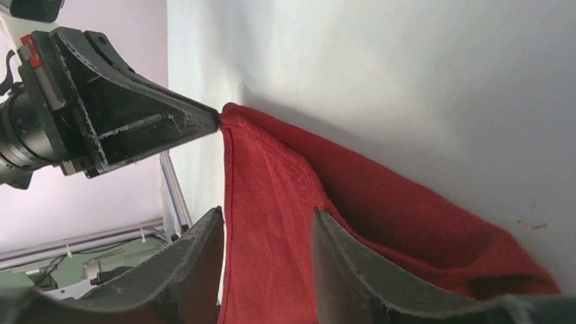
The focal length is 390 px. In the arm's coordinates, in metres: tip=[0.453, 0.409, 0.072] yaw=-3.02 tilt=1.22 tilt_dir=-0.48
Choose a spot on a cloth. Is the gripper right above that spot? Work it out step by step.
Cloth: pixel (295, 174)
Going straight down, the gripper lands at: (361, 194)
Error right in the image ≈ -0.046 m
Error up in the image ≈ -0.003 m
Image right, in the arm's axes = (cos(yaw), sin(yaw)) = (cos(-3.02), sin(-3.02)) = (-0.993, -0.121)
Image up, in the arm's axes = (-sin(yaw), cos(yaw)) = (0.121, -0.993)
Move = error right * image right + error up * image up = -0.046 * (-0.993, -0.121) + (-0.003) * (0.121, -0.993) = (0.045, 0.009) m
Goal = tip + move = (0.453, 0.409) + (0.045, 0.009) = (0.498, 0.418) m
Length of the move = sqrt(0.045^2 + 0.009^2) = 0.046 m
Lined up (within 0.02 m)? 0.046 >= 0.02, so no
